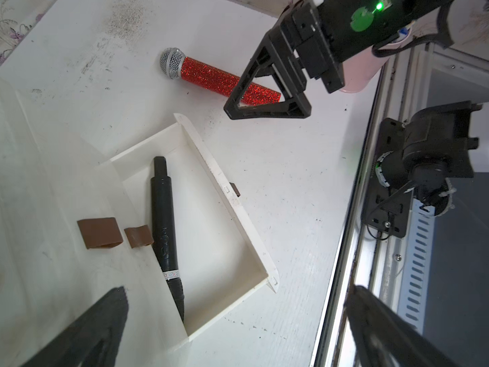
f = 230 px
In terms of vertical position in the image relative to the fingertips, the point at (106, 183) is further up.
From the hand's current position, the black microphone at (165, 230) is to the left.
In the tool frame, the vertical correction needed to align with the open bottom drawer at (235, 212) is 98 millimetres down.
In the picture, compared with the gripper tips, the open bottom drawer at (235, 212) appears higher.
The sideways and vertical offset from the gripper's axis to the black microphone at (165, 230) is 105 millimetres to the left and 134 millimetres down.
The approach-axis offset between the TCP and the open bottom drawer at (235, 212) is 188 millimetres.
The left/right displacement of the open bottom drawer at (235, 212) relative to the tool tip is 4 millimetres to the left.
